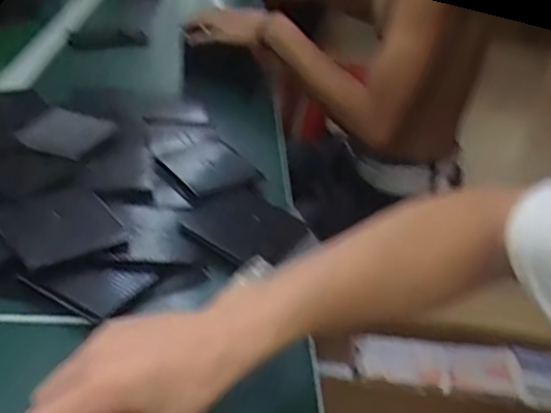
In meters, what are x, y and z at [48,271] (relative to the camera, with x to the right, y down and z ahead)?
(-0.198, 0.057, 0.509)

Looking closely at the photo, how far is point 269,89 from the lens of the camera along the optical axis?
829mm

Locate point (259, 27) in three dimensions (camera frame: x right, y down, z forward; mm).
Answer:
(-22, -252, 820)

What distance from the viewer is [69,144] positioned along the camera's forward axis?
0.683 metres

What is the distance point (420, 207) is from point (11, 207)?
1.277ft

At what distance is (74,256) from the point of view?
52.4 cm

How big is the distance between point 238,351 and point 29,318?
216 mm

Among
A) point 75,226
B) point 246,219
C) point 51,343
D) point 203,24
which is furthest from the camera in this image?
point 203,24

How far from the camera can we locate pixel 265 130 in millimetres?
869

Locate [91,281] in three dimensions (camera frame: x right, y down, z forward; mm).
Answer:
(-161, 66, 511)

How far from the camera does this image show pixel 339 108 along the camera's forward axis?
0.921 metres

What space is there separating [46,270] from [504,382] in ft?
2.280

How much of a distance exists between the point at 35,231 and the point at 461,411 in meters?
0.496

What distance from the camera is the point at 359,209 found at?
4.064ft

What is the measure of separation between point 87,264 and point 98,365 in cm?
19.7

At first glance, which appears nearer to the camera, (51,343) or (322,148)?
(51,343)

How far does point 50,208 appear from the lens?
566mm

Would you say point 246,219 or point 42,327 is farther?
point 246,219

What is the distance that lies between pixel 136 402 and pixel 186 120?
1.724ft

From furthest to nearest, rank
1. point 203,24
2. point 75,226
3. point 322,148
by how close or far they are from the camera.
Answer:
1. point 322,148
2. point 203,24
3. point 75,226

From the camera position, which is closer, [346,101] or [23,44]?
[346,101]

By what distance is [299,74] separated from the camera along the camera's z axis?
924 mm

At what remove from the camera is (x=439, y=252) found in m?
0.581
